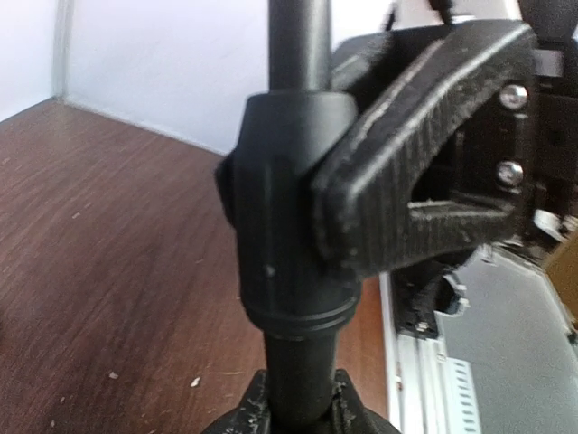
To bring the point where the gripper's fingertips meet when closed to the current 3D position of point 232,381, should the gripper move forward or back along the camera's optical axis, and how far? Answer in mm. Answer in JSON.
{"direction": "forward", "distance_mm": 137}

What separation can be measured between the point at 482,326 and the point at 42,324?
545 mm

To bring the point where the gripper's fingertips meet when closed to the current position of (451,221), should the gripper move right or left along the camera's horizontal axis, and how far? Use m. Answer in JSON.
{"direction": "right", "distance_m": 0.033}

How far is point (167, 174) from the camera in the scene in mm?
407

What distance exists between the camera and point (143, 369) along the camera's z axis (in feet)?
0.68

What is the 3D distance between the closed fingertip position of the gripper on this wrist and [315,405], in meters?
0.03

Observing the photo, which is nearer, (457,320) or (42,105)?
(457,320)

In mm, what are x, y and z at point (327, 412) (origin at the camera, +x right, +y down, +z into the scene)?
(9, 52, 74)

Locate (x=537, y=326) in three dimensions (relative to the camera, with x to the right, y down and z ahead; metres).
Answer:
(0.466, 0.195, 0.439)

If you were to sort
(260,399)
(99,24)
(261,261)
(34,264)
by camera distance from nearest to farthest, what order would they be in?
(261,261) < (260,399) < (34,264) < (99,24)

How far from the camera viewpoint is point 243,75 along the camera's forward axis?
1.567 feet

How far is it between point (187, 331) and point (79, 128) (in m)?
0.41

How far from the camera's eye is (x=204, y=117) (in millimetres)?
527

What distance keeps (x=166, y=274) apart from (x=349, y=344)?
0.661ft

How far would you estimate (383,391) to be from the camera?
26.7 centimetres

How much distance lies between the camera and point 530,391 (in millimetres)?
312

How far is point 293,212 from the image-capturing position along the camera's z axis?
46 millimetres

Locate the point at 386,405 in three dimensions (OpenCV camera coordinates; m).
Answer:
(0.088, 0.176, 0.255)

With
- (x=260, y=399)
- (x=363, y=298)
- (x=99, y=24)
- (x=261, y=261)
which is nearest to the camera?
(x=261, y=261)

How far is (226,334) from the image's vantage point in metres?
0.26

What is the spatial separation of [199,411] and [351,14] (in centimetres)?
53.8

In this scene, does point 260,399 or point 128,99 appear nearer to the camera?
point 260,399

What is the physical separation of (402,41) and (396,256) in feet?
0.22

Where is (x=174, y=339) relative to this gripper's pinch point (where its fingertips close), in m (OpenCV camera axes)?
(-0.108, 0.046, 0.146)

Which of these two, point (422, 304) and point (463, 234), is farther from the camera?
point (422, 304)

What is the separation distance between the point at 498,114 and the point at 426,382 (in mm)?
316

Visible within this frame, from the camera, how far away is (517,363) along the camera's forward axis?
1.149ft
